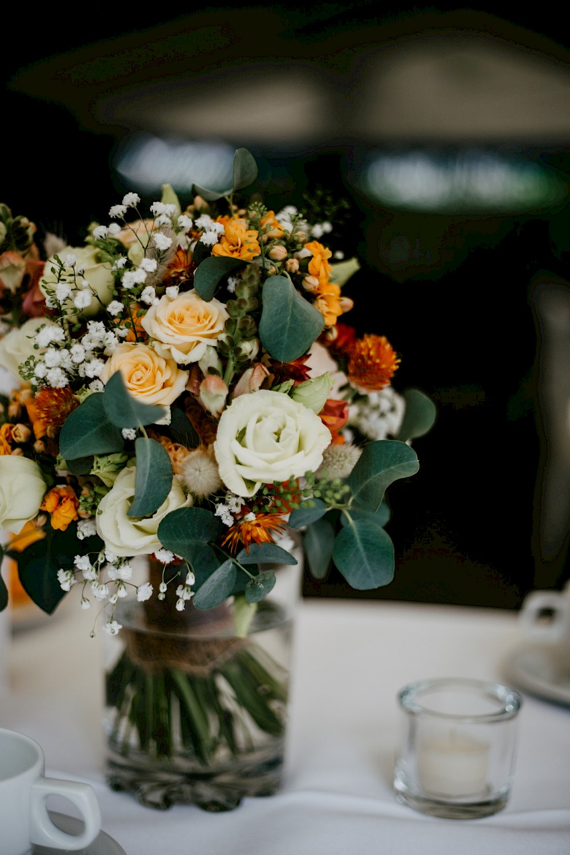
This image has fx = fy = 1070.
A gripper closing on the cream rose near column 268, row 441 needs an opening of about 0.053 meters.
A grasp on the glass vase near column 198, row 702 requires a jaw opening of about 0.114 meters.
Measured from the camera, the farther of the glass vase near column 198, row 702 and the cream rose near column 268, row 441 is the glass vase.
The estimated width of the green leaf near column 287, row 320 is 0.041 meters.
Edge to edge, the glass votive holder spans 0.066 meters.
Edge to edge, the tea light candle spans 0.039 meters.
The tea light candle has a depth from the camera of 0.608 meters.
